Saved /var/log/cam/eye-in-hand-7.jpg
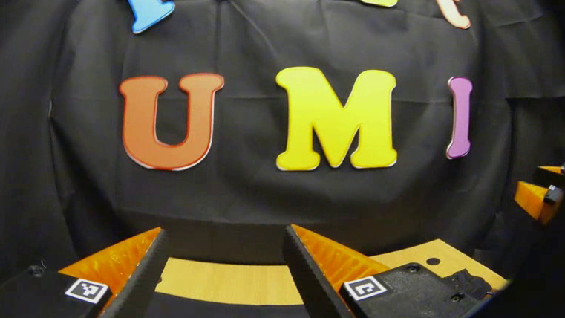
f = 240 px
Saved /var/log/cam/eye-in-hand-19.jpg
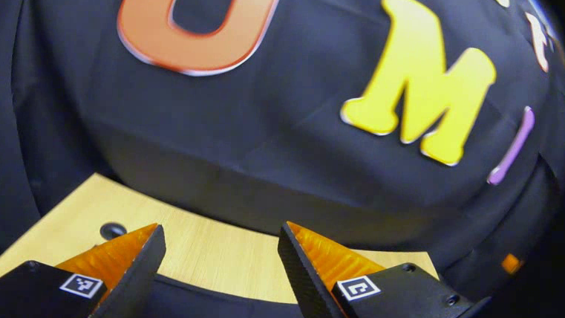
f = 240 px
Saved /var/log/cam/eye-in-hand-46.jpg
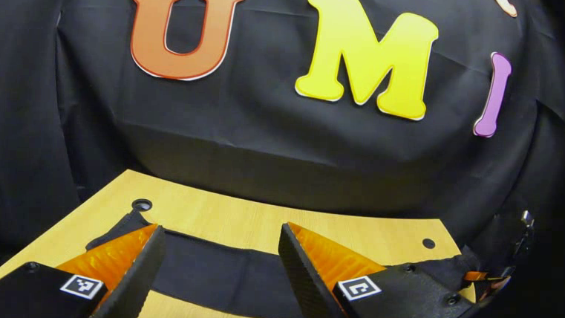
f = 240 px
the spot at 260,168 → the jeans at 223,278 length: 32.4 cm.
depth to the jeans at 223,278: 38.6 cm.
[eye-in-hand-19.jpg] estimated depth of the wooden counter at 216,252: 45.6 cm.
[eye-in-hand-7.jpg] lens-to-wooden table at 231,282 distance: 49.3 cm.
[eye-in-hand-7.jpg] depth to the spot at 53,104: 46.0 cm.
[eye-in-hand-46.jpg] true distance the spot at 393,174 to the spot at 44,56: 109.8 cm.
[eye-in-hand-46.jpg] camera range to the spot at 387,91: 50.9 cm.
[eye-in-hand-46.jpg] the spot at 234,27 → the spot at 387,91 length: 39.3 cm.
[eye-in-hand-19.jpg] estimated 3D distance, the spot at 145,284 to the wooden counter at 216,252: 39.9 cm.
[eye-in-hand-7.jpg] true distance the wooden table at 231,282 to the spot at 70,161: 61.3 cm.
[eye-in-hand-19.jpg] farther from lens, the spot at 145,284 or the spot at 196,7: The spot at 196,7.
